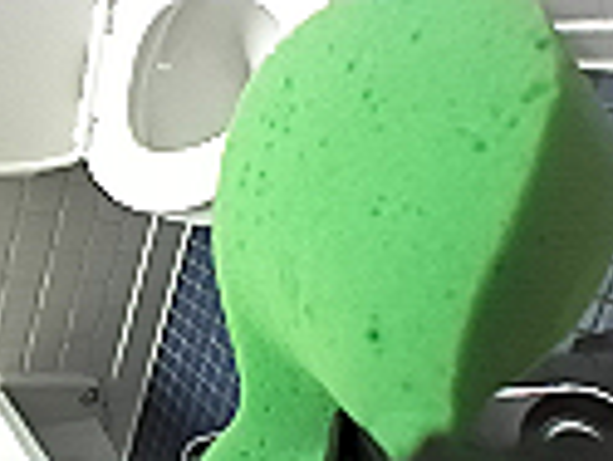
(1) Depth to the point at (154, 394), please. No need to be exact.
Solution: about 124cm
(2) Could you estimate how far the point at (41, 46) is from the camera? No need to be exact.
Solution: about 60cm
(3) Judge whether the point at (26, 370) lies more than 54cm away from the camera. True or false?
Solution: true
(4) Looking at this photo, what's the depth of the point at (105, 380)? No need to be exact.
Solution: about 116cm
